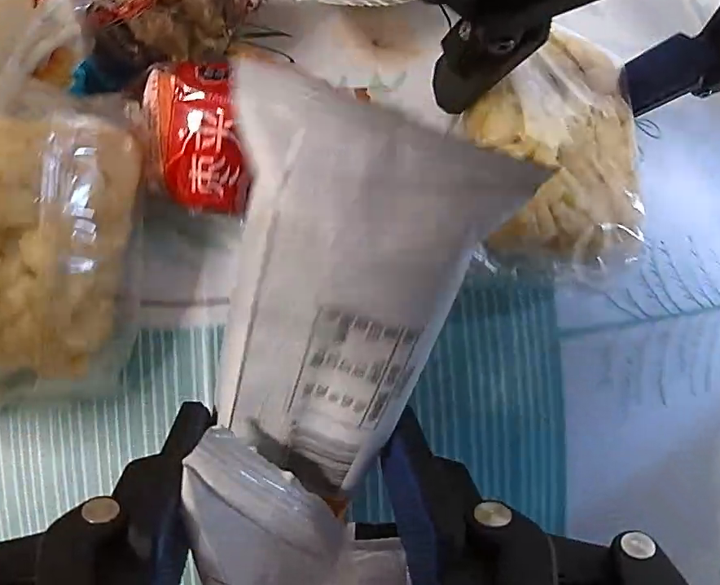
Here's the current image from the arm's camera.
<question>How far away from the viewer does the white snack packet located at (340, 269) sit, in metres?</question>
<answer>0.08 m</answer>
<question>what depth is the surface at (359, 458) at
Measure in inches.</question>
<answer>4 in</answer>
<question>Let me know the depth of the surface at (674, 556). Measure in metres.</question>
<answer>0.16 m</answer>
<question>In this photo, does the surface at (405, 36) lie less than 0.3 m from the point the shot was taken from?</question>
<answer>yes</answer>
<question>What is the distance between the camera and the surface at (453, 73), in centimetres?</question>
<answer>12 cm</answer>
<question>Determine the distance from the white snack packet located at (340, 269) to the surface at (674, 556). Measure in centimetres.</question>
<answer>19 cm</answer>
